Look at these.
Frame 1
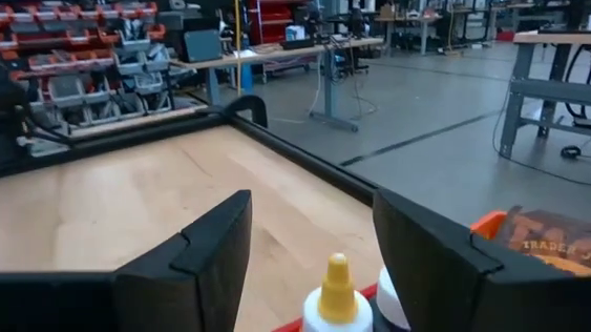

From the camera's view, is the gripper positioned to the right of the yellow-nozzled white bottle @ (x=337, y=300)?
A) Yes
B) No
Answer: B
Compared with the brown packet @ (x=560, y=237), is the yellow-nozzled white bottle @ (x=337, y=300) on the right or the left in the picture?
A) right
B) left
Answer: B
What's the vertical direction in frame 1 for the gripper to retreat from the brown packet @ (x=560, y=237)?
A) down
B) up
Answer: B
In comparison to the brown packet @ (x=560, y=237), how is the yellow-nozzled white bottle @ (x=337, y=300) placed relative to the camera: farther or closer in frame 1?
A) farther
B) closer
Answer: B
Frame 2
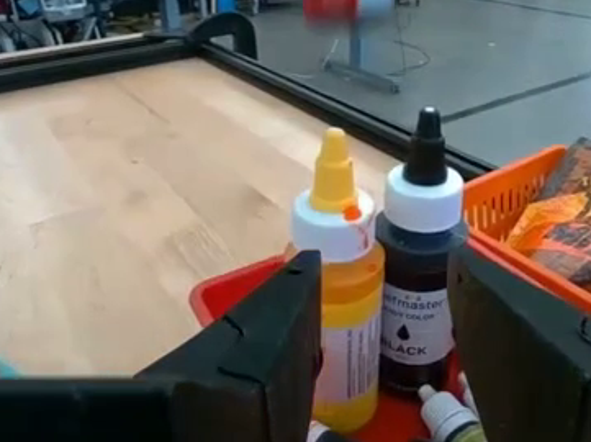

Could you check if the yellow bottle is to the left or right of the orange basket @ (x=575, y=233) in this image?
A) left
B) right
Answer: A
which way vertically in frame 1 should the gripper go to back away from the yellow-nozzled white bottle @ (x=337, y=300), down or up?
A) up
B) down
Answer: A
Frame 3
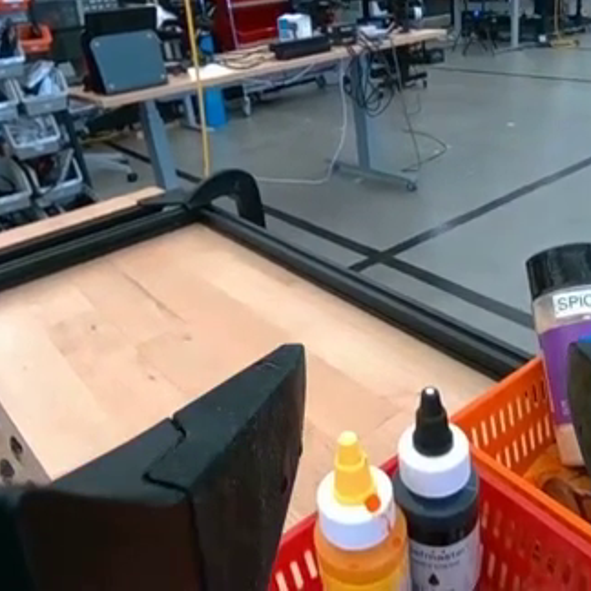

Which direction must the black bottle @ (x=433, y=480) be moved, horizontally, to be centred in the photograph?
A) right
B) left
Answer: B
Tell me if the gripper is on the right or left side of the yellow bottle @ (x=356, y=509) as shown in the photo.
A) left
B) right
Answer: B
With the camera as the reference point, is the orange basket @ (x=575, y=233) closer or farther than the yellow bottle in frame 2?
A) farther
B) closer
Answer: A
